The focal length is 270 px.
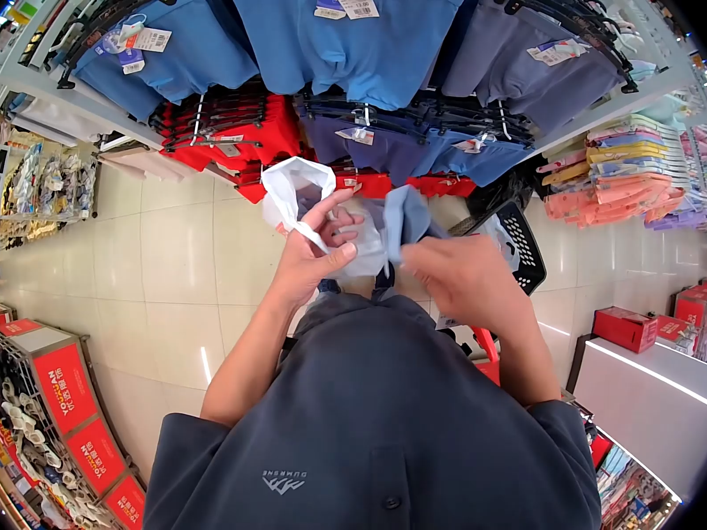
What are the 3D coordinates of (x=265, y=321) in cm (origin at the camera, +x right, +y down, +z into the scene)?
(-11.0, 7.2, 32.4)

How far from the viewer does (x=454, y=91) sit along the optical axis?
444 millimetres

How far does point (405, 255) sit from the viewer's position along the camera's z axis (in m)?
0.248

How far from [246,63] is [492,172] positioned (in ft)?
2.560

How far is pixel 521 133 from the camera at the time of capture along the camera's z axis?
547mm

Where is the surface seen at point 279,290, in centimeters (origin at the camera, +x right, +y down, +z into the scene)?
(-9.0, 3.1, 32.2)

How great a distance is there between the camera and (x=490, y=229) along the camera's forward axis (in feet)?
3.485

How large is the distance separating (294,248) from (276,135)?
0.434m

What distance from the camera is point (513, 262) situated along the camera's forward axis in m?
1.120

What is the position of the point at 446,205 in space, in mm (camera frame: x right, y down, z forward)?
(492, -312, 1356)

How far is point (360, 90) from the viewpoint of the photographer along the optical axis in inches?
17.76

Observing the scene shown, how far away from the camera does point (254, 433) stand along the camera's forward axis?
21.7 cm

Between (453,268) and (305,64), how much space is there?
463mm

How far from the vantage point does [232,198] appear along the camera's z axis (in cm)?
138.9

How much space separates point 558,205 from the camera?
2.856 ft

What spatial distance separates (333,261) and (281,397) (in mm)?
164
